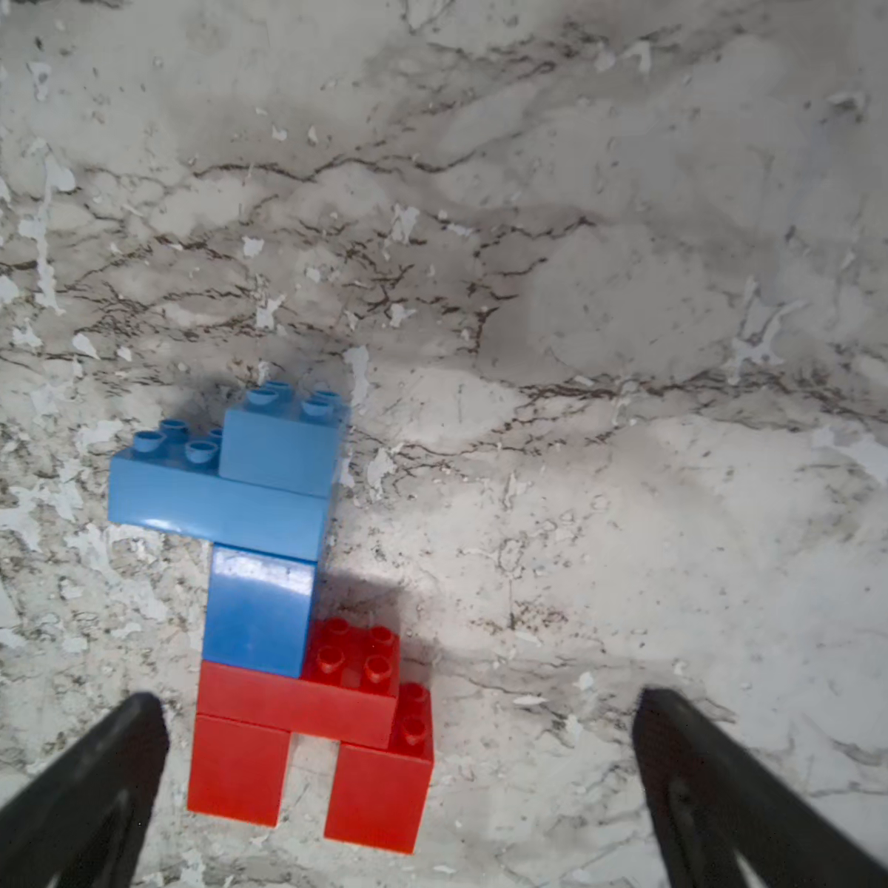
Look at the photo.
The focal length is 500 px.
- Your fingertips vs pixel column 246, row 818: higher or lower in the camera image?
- The fingertips are higher in the camera image.
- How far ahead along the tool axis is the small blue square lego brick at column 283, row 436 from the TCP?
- 6.1 cm or so.
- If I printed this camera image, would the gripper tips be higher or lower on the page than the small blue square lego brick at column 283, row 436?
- In the camera image, the gripper tips appear lower than the small blue square lego brick at column 283, row 436.
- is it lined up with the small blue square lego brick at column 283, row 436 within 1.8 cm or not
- no
